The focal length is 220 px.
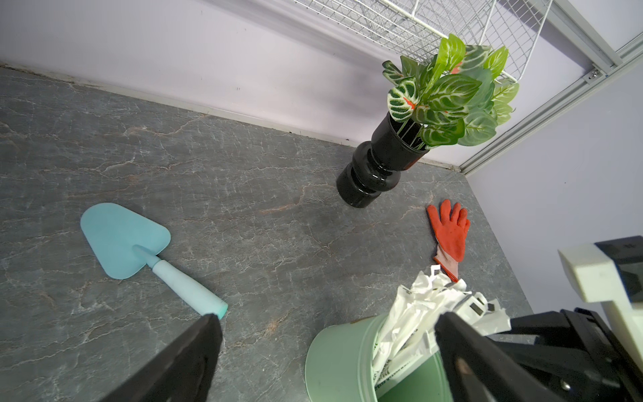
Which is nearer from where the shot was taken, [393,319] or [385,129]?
[393,319]

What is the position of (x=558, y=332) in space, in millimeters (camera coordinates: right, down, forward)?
(192, 104, 185)

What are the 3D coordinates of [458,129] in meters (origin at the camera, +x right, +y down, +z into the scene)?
(0.155, -0.074, 0.261)

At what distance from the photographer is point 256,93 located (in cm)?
45.9

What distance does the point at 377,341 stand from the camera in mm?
197

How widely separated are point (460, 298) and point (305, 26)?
0.422 meters

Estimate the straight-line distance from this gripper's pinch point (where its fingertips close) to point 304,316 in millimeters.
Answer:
273

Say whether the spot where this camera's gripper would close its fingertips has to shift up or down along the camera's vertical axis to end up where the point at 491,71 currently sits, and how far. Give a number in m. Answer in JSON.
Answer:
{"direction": "up", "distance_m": 0.198}

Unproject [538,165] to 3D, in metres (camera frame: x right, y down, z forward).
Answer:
(0.613, -0.087, 0.646)

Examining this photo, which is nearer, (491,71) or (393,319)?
(393,319)

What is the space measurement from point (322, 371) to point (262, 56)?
46.4 centimetres

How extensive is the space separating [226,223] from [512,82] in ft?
1.559

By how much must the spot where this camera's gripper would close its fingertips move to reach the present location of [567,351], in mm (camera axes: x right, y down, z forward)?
(176, 54, 68)

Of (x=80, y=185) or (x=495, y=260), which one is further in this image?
(x=495, y=260)

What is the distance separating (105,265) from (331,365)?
11.12 inches

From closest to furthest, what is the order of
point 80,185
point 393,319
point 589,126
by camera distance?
point 393,319
point 80,185
point 589,126

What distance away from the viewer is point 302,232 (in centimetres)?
40.6

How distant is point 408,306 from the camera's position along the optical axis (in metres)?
0.186

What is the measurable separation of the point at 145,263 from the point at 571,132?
96.2cm

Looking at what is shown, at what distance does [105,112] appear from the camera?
0.356 m

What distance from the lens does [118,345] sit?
0.245m

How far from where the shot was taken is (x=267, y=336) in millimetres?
308

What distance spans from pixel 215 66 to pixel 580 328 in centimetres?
55.7

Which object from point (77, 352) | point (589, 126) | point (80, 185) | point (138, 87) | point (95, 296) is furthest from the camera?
point (589, 126)

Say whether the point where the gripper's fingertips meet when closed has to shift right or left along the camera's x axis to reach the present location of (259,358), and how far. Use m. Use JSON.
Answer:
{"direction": "left", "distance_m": 0.084}

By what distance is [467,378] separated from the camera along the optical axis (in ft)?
0.262

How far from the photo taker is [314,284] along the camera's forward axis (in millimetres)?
370
